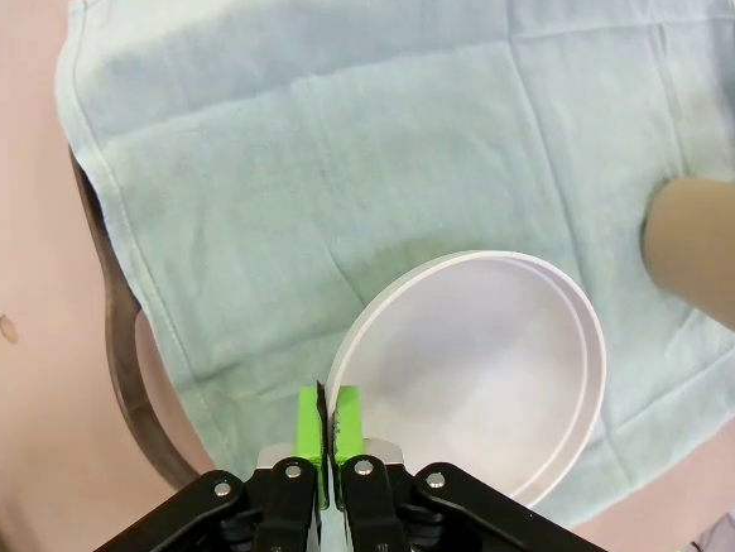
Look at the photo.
* **deeper of the spot at pixel [244, 548] and the spot at pixel [283, 25]:** the spot at pixel [283, 25]
* **the spot at pixel [682, 6] depth estimate:** 19.6 cm
* **distance camera to the spot at pixel [331, 89]:** 18.1 cm
